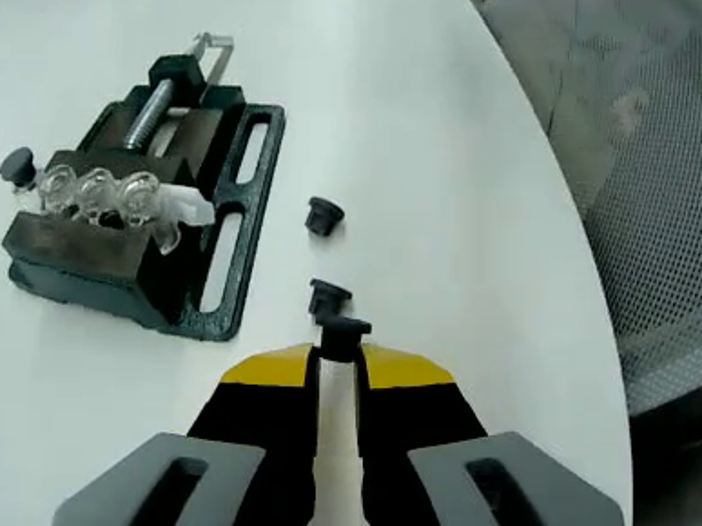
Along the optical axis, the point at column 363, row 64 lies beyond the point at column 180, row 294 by 119 millimetres.
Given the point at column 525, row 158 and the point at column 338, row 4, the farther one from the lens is the point at column 338, row 4.
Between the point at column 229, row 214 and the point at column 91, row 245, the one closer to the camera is the point at column 91, row 245.
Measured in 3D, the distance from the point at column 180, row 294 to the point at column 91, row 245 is 44 millimetres.
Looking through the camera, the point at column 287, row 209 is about 195 millimetres away.
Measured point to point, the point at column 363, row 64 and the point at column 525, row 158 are 146 millimetres apart.
